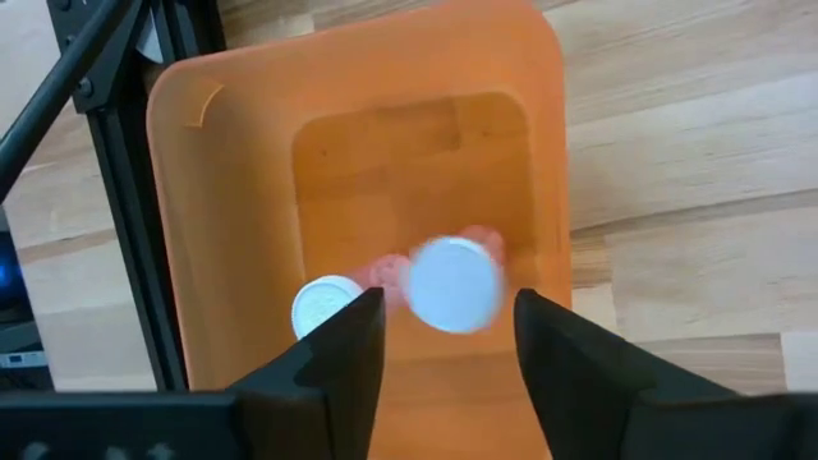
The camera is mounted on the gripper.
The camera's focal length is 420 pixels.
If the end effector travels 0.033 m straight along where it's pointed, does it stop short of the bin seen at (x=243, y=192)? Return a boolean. true
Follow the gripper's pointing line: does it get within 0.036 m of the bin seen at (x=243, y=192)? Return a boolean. false
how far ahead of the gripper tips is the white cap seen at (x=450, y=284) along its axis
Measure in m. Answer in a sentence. Looking down the gripper's axis, the fingertips are behind the white cap seen at (x=450, y=284) by 0.006 m.
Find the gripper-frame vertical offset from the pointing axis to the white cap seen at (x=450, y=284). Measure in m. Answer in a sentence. In the wrist view, the vertical jog that puts the tool tip in line with the white cap seen at (x=450, y=284) is 0.003 m up.
